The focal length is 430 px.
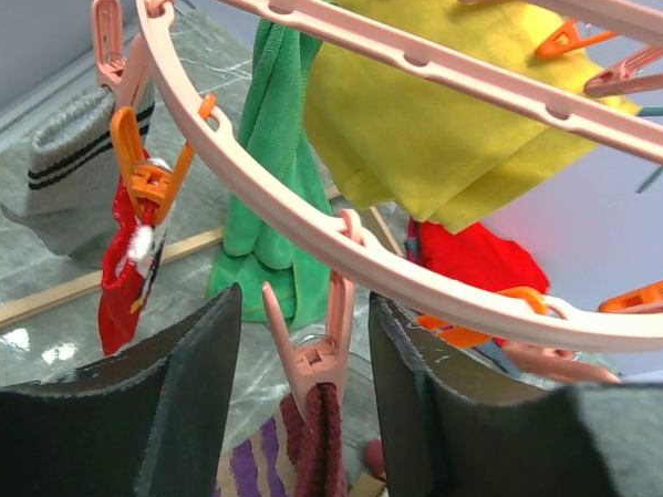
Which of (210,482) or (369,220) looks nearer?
(210,482)

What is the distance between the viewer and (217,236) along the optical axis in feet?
1.671

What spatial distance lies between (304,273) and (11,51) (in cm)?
39.0

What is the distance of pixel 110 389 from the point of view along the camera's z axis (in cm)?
6.4

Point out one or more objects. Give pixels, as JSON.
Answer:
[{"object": "hanger", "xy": [413, 280]}, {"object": "clip", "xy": [316, 361]}]

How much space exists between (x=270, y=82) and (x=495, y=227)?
1.928 feet

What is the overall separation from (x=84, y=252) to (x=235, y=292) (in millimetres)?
381

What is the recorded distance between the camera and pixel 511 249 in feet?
2.643

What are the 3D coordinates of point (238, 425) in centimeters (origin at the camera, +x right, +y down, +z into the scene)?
(-10.2, 19.3, 47.0)

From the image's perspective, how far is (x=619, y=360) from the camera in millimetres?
963

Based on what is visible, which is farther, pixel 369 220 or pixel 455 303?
pixel 369 220

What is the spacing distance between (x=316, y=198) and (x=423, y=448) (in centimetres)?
43.8

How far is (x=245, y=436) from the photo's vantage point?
468 millimetres

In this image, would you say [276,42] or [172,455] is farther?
[276,42]

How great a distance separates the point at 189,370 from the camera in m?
0.093

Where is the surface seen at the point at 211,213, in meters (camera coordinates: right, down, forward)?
(-0.152, -0.045, 0.548)

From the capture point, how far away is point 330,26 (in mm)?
178

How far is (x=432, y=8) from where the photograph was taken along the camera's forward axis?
1.131 ft
